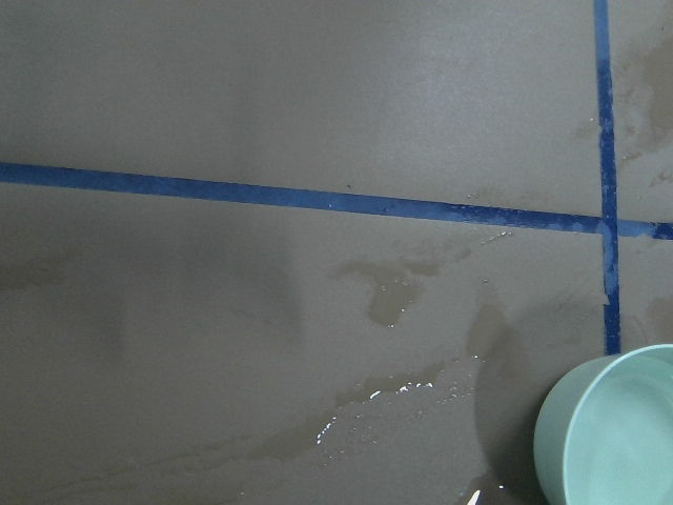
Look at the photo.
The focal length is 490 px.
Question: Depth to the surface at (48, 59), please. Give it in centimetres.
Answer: Approximately 24.4 centimetres

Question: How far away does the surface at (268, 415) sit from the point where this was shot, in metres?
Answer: Approximately 0.244 metres

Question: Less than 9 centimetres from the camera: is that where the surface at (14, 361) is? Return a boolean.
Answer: False

